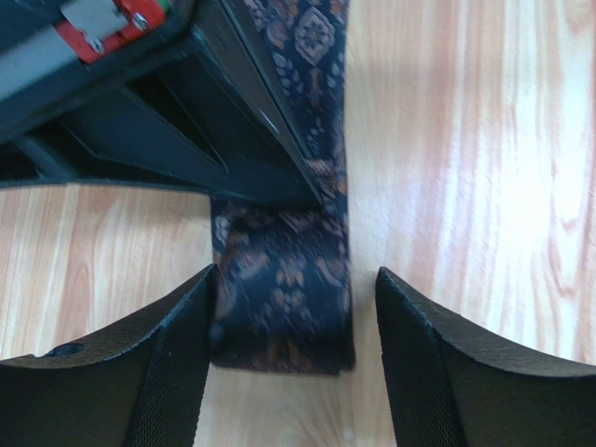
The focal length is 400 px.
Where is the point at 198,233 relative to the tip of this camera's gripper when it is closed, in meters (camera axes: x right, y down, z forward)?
(-0.041, -0.016, 0.017)

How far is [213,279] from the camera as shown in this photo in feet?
0.455

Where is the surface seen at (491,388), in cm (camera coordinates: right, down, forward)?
(3.0, 2.5, 6.1)

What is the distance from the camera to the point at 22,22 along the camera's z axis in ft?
0.231

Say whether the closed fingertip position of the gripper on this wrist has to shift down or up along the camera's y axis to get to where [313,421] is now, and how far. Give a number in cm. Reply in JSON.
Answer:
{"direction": "down", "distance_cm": 5.5}

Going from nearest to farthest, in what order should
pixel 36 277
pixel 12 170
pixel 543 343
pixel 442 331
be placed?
pixel 442 331
pixel 12 170
pixel 543 343
pixel 36 277

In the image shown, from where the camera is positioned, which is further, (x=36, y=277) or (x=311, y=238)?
(x=36, y=277)

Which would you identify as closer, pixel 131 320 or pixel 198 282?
pixel 131 320

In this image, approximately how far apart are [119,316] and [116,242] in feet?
0.103

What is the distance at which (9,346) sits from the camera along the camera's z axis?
0.173 metres

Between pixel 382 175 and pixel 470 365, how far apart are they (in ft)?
0.325

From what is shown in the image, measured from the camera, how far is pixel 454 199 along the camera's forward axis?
154mm

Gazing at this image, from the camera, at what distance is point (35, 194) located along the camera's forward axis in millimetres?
179

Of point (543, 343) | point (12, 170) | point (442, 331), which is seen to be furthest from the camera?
point (543, 343)

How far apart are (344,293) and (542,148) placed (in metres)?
0.094

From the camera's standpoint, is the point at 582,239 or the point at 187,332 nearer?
the point at 187,332

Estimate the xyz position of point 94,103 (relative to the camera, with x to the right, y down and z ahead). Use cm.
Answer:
(-5.3, -3.2, 10.6)

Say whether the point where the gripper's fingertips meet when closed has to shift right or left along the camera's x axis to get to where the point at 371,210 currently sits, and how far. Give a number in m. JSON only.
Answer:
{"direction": "right", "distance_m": 0.029}

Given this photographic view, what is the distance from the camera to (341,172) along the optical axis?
0.494 feet

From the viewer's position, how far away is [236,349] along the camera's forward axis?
0.132 meters

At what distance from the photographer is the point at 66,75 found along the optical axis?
0.081m

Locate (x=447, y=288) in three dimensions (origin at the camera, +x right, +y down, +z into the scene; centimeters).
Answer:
(5.6, 2.5, 15.0)

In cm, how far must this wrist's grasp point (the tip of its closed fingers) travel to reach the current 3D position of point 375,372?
4.6

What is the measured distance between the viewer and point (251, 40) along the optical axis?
117mm

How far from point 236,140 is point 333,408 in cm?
10.4

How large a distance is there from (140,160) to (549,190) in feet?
0.476
